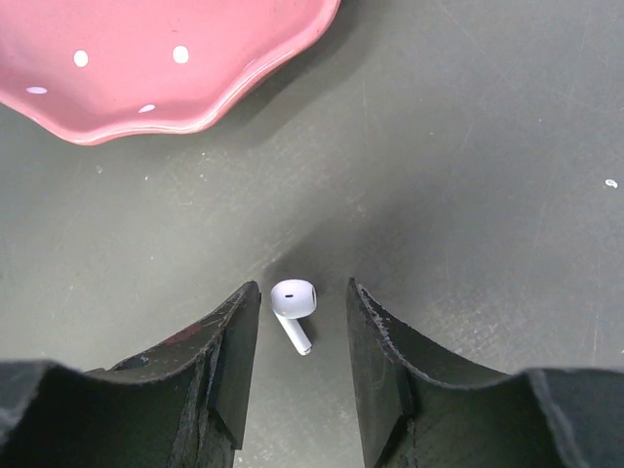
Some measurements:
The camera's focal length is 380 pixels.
is the white earbud at <293, 302> further away than 12 inches from cam
No
What's the distance to the surface at <27, 250> from the camera position? Tell me briefly.
Close to 7.1 inches.
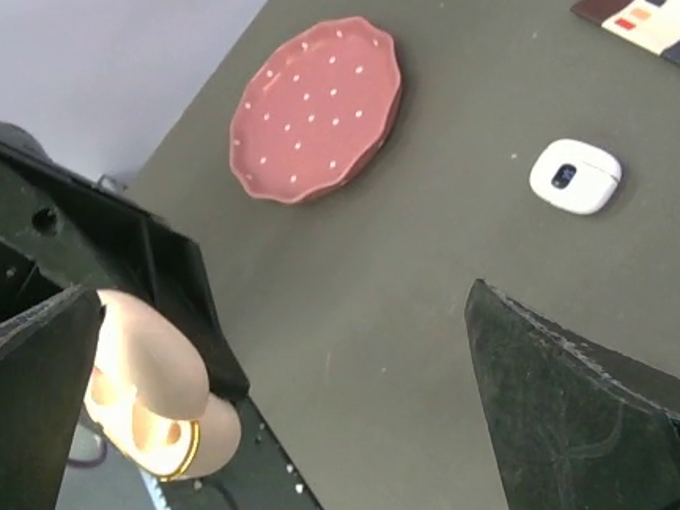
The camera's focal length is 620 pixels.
is the pink dotted dish at <315, 109> further away than 9 inches from cam
Yes
What's the distance to the surface at <406, 87> from the camera position? Tell me briefly.
Close to 21.5 inches.
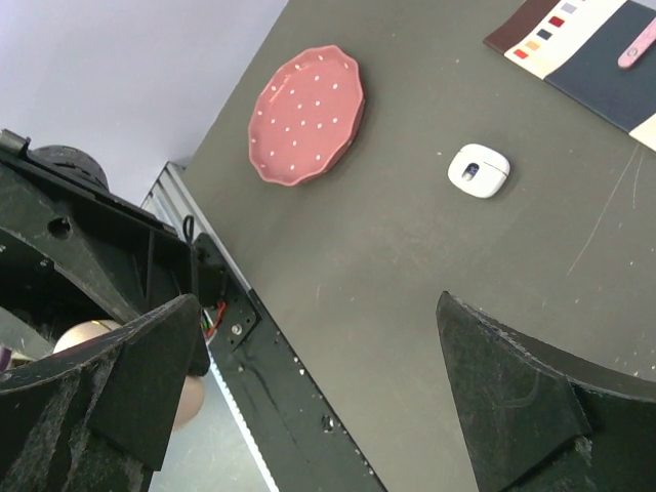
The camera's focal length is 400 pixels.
is the small white rounded case at <480, 171> further away than 20 inches from cam
No
What's the distance to the surface at <204, 124> from the camera position? Tell me briefly.
Close to 29.6 inches.
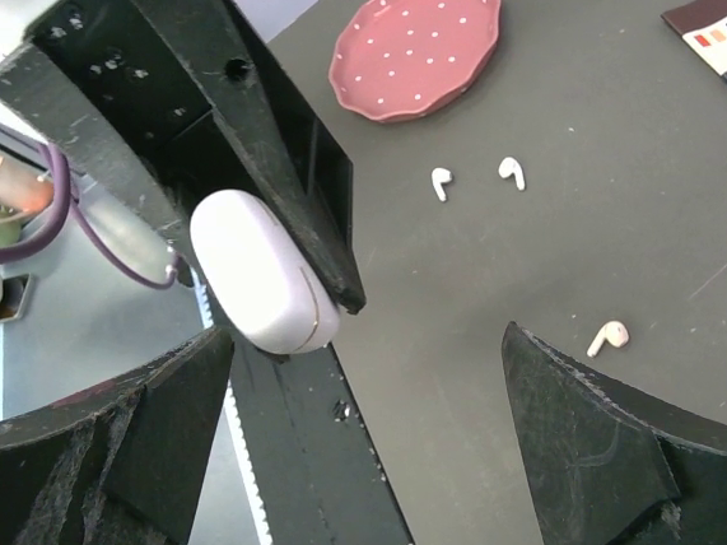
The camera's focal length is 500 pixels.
is the round pink white-dotted plate at <418, 38> further away than 12 inches from cam
Yes
What's the distance to the surface at <310, 24> from the camera position? Tell me briefly.
Close to 26.0 inches.
